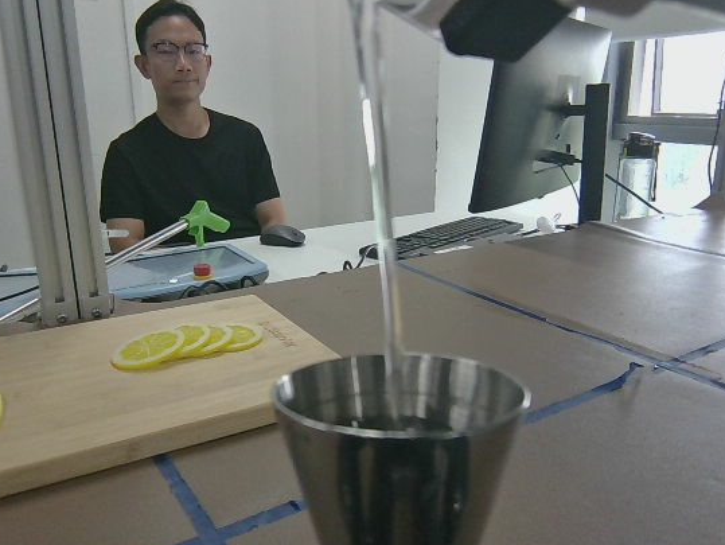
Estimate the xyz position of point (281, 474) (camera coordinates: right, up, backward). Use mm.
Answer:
(-49, -122, -376)

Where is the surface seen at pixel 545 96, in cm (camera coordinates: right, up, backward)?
(31.2, 30.1, -108.3)

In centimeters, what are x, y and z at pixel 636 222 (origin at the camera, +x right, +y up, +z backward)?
(47.7, 8.7, -110.4)

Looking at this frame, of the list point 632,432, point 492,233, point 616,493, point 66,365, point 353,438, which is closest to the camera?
point 353,438

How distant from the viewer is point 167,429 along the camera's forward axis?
39.5 centimetres

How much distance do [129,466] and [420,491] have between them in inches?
13.02

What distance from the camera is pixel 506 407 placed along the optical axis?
123mm

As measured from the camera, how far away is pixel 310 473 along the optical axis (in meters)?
0.109

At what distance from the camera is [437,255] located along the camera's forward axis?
0.885 metres

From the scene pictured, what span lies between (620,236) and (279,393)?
98.8 cm

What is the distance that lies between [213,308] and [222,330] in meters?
0.090

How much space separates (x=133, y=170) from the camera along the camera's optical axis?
1.645 metres

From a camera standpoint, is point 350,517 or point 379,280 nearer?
point 350,517

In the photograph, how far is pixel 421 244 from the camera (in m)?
1.309

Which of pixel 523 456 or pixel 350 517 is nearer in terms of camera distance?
pixel 350 517

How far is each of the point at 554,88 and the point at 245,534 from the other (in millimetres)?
986

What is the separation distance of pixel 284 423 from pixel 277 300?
23.38 inches

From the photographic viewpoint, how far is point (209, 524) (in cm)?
33.2

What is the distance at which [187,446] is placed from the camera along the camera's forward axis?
0.402 m

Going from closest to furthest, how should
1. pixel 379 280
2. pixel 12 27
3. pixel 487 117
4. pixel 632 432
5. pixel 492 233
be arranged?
pixel 632 432 < pixel 12 27 < pixel 379 280 < pixel 487 117 < pixel 492 233

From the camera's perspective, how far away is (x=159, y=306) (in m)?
0.664

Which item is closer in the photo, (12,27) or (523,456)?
(523,456)

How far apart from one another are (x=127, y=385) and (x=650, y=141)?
124.2 cm
